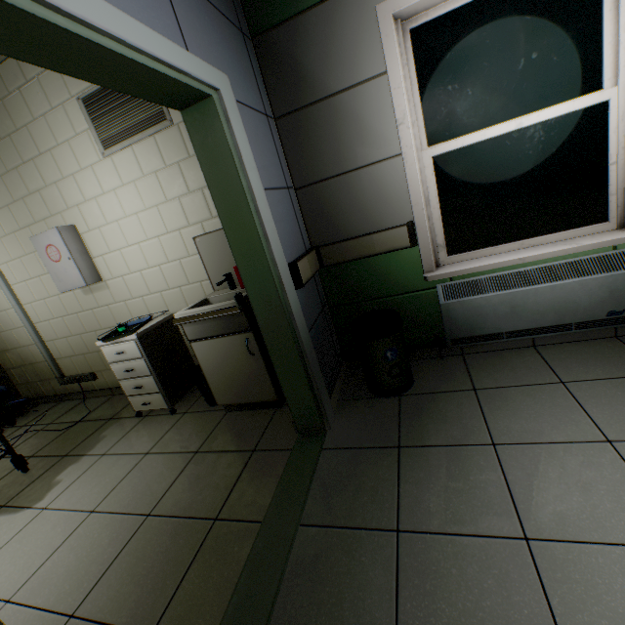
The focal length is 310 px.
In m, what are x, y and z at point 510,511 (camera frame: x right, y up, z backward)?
(0.86, -0.86, -1.35)

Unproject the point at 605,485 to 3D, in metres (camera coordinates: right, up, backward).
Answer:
(1.26, -0.74, -1.34)

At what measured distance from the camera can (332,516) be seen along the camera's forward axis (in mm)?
1565

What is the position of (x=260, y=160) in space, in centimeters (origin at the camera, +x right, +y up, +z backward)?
(-32, 94, -194)

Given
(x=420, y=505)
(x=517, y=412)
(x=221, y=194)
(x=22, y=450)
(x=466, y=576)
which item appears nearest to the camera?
(x=466, y=576)

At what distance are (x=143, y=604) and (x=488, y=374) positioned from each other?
7.75ft

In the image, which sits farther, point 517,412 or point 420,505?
point 517,412

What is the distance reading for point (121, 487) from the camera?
2.22 meters

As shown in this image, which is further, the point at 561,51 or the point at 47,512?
the point at 47,512

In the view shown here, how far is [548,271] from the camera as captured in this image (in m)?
2.14

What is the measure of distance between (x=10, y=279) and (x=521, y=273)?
5.21 m

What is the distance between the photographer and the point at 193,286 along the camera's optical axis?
119 inches

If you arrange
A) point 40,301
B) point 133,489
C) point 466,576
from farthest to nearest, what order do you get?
point 40,301 → point 133,489 → point 466,576

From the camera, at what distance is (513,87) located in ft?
6.61

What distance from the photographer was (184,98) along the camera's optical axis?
4.74ft

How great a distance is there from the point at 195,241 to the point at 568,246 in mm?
2847

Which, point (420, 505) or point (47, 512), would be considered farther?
point (47, 512)

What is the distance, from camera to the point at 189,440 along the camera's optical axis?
99.3 inches

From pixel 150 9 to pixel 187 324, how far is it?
5.96 ft

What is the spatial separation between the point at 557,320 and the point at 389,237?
130cm

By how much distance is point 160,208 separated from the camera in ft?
9.16

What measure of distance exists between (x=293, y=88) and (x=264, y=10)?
479 millimetres

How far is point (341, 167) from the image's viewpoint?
2289mm
